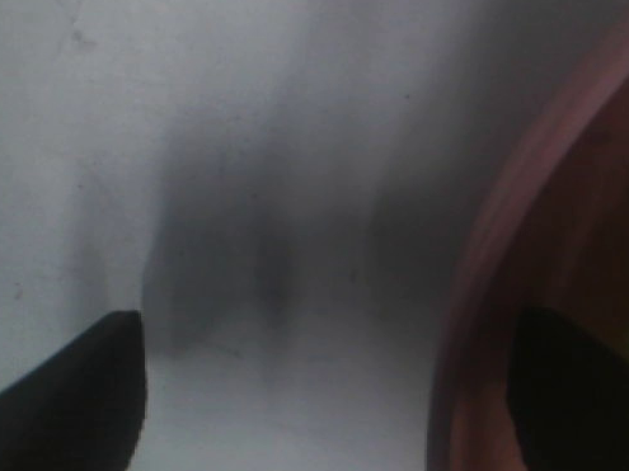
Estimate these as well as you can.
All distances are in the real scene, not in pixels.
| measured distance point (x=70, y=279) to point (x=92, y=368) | 3.9 cm |
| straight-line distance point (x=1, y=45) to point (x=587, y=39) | 10.5 cm |
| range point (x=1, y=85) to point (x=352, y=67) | 6.4 cm |
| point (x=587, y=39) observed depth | 11.2 cm |
